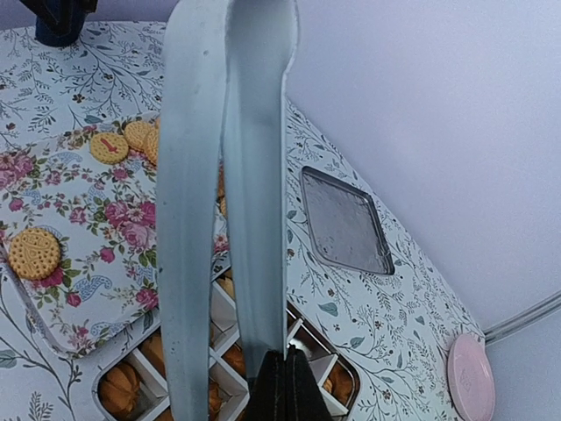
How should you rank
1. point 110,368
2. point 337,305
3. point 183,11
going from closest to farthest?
1. point 183,11
2. point 110,368
3. point 337,305

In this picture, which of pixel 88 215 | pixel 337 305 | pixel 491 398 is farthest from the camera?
pixel 491 398

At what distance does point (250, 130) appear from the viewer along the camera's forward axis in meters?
0.064

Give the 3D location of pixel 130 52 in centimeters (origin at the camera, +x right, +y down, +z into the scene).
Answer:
(-26.8, -27.7, 43.3)

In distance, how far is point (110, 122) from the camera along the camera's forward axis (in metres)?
0.311

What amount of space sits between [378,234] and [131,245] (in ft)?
1.412

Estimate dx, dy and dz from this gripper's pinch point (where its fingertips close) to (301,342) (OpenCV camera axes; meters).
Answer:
(0.018, 0.076, 0.175)

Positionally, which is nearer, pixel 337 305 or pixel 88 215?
pixel 88 215

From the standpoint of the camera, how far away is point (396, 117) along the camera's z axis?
57.0cm

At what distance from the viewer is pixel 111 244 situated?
0.250 meters

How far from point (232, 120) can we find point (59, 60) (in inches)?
18.34

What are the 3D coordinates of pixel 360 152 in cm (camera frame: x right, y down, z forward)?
(17.5, -12.5, 64.0)

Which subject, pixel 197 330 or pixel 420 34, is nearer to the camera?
pixel 197 330

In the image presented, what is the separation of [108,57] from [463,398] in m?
0.869

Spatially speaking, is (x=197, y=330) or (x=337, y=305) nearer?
(x=197, y=330)

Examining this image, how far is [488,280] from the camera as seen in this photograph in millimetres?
591

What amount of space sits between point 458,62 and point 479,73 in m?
0.047

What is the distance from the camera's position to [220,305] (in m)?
0.245

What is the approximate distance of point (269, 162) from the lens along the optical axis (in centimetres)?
6.6

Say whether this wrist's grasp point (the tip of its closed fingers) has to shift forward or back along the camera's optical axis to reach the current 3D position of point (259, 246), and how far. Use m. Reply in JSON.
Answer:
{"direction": "back", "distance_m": 0.023}

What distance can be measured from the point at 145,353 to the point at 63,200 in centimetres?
17.1

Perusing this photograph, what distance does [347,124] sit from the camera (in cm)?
62.8

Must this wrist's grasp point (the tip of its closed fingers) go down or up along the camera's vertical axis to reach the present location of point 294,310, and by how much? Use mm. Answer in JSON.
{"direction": "down", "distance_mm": 46}

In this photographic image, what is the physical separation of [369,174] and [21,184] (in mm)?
630

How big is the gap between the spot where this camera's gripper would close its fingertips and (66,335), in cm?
20.0

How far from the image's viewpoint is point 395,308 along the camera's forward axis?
0.452 meters

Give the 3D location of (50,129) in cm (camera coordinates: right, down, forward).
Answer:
(-27.1, -9.3, 26.9)
